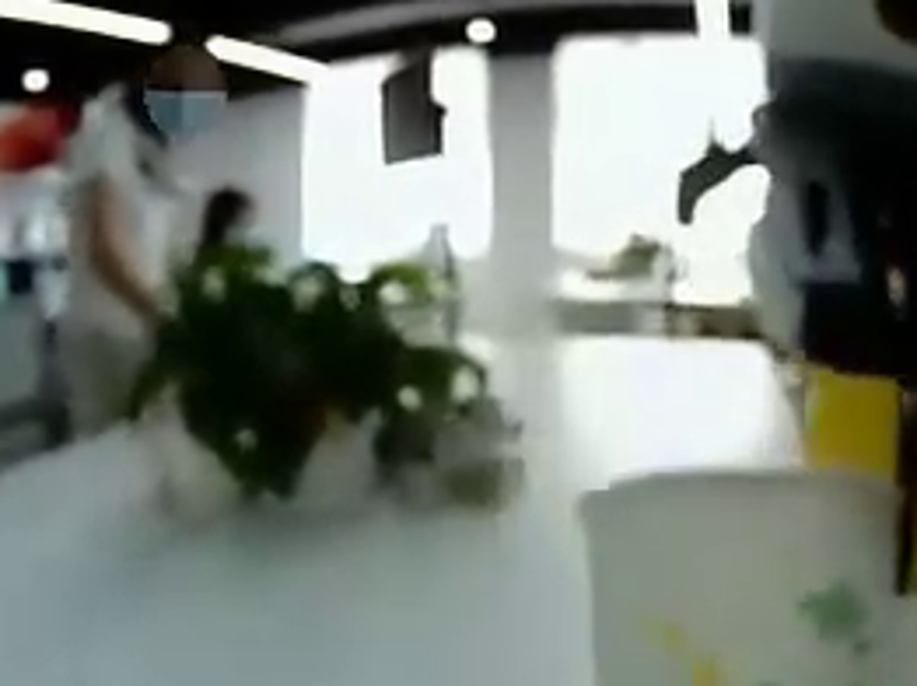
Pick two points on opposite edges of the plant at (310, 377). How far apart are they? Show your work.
Actual size ~ 23.0 cm
Endpoints: (300, 476), (323, 263)
Size in pixels = sqrt((323 - 300)**2 + (476 - 263)**2) = 214 px
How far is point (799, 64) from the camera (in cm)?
16.1
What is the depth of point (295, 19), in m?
4.474
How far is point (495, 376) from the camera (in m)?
1.539
